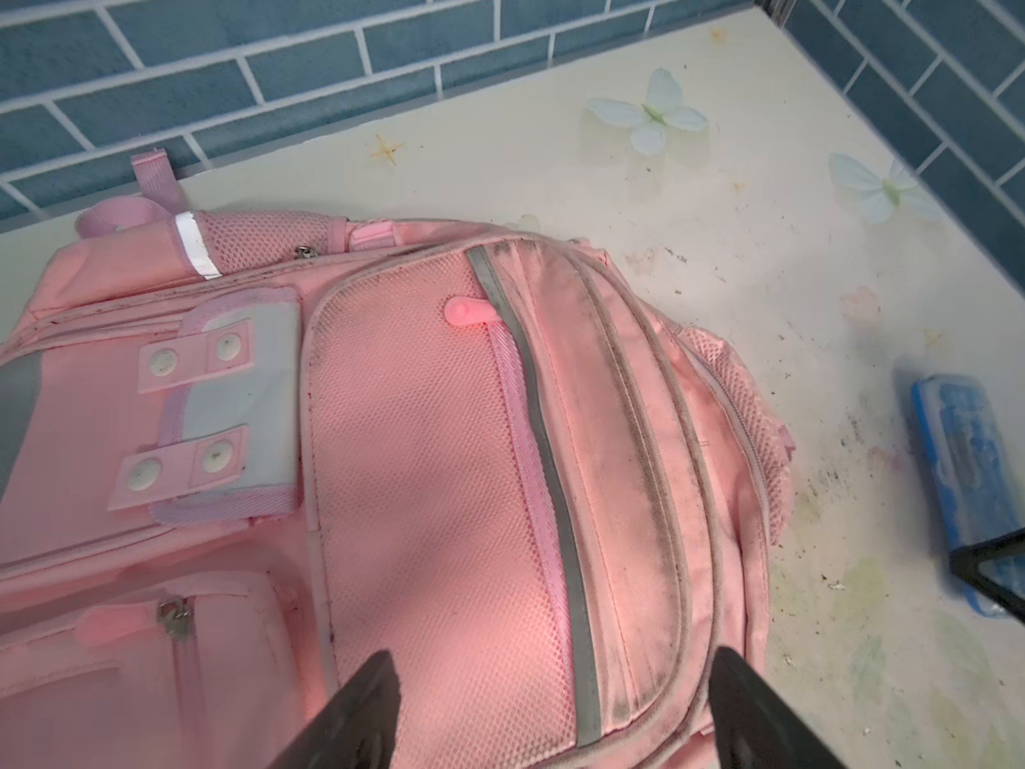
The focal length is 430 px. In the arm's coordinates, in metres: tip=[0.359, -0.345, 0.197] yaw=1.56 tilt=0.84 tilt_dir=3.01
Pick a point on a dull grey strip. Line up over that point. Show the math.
Dull grey strip: pixel (477, 256)
Where the gripper would land: (515, 637)
Gap right in the image ≈ -0.025 m
Gap up in the image ≈ 0.171 m
Image right, in the arm's axes = (cos(yaw), sin(yaw)) = (cos(1.56), sin(1.56)) = (0.011, 1.000)
Image up, in the arm's axes = (-sin(yaw), cos(yaw)) = (-1.000, 0.011)
Move = gap right × image right + gap up × image up = -0.025 × (0.011, 1.000) + 0.171 × (-1.000, 0.011) = (-0.171, -0.023) m
Target = tip + move = (0.359, -0.345) + (-0.171, -0.023) = (0.188, -0.368) m
Length of the move = √((-0.171)² + (-0.023)²) = 0.173 m
Lined up to begin with (within 0.02 m)? 0.173 ≥ 0.02, so no
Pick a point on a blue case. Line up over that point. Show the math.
Blue case: pixel (979, 499)
Where the gripper would land: (515, 637)
Gap right in the image ≈ 0.332 m
Gap up in the image ≈ 0.073 m
Image right, in the arm's axes = (cos(yaw), sin(yaw)) = (cos(1.56), sin(1.56)) = (0.011, 1.000)
Image up, in the arm's axes = (-sin(yaw), cos(yaw)) = (-1.000, 0.011)
Move = gap right × image right + gap up × image up = 0.332 × (0.011, 1.000) + 0.073 × (-1.000, 0.011) = (-0.069, 0.333) m
Target = tip + move = (0.359, -0.345) + (-0.069, 0.333) = (0.290, -0.012) m
Length of the move = √((-0.069)² + 0.333²) = 0.340 m
Lined up to begin with (within 0.02 m)? 0.340 ≥ 0.02, so no
